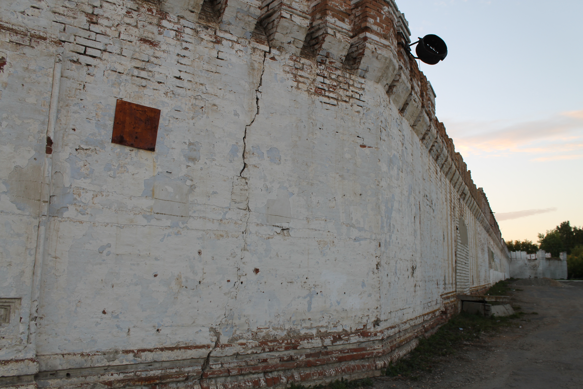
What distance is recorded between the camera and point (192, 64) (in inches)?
168

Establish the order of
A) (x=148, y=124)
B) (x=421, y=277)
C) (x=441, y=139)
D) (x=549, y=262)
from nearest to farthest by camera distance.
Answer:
(x=148, y=124)
(x=421, y=277)
(x=441, y=139)
(x=549, y=262)

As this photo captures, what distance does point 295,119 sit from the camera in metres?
4.96

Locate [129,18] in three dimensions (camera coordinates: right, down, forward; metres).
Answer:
(-1.71, -1.86, 3.96)

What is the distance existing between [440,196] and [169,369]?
8546 millimetres

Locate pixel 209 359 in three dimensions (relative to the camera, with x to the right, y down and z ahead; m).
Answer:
(-0.86, 1.73, 3.94)

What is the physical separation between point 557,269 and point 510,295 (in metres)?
31.6

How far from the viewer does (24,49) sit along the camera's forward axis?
3432 mm

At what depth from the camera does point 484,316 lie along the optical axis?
10.3m

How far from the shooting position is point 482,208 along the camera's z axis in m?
19.5

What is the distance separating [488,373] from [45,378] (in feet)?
17.9

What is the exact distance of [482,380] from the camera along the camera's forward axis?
5.05 metres

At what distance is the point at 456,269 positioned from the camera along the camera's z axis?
11.6 meters

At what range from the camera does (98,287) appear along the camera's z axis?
3.52m

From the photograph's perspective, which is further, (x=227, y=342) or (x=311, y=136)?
(x=311, y=136)

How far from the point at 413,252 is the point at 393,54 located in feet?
11.4

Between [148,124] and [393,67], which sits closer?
[148,124]

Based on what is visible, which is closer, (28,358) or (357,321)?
(28,358)

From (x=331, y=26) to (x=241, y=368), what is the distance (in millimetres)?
4560

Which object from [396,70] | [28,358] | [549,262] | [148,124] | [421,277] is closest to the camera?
[28,358]

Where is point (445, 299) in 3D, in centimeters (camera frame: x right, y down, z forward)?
(392, 267, 956)

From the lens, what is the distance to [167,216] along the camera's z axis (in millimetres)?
3926

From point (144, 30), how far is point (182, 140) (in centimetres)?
124
